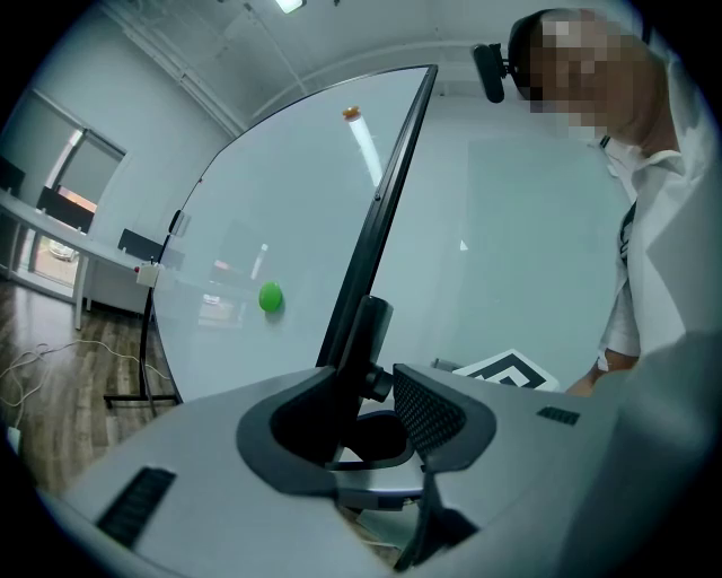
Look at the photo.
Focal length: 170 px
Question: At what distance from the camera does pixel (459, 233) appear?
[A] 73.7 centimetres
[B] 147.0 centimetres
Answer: A

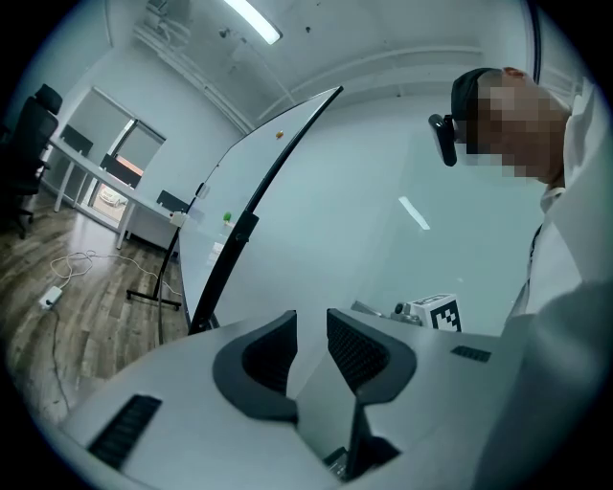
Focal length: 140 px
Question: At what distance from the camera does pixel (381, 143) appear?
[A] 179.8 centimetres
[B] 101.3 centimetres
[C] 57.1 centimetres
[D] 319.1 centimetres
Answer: B

